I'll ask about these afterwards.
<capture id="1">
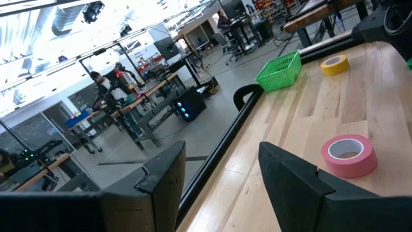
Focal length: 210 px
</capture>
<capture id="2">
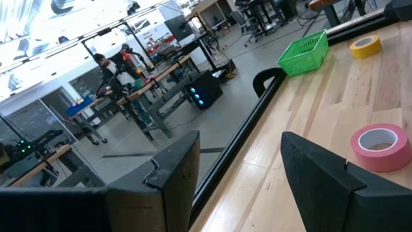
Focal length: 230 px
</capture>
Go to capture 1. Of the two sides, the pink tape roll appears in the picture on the right.
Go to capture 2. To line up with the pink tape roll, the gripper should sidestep right.
